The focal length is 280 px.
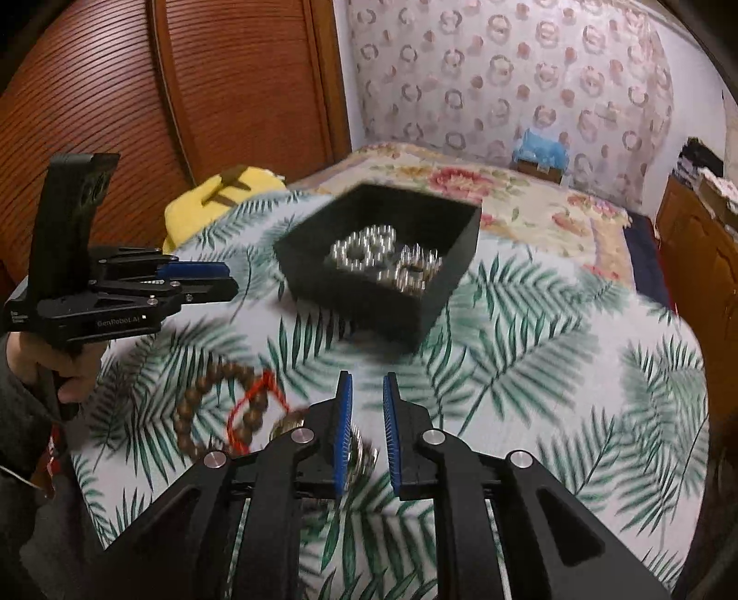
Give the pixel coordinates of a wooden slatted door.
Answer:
(162, 97)

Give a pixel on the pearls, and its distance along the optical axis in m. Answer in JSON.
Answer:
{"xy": [385, 259], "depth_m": 0.256}

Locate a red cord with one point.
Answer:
(266,381)

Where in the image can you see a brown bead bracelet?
(217,411)

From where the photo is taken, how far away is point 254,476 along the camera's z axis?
6.6 cm

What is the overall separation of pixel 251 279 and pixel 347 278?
0.14m

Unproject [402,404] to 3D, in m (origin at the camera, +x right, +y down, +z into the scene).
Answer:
(0.012, 0.033, 0.096)

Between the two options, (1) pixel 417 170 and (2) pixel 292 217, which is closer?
(2) pixel 292 217

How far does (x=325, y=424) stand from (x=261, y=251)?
271 millimetres

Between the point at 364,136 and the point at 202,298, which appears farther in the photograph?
the point at 364,136

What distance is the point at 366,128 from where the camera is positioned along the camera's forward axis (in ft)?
6.57

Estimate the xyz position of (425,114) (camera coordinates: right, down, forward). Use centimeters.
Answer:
(42.3, -143.6, 168.1)

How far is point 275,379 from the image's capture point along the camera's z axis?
195 mm

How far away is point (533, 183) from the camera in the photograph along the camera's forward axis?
1003 mm

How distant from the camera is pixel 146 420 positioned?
17.3cm

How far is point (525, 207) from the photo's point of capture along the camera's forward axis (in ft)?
2.90

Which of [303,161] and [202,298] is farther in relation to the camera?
[303,161]

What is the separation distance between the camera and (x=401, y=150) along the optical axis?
124.5 centimetres

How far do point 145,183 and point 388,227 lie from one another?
84.8cm

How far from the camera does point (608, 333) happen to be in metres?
0.18

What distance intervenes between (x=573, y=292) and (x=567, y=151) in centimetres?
189.3
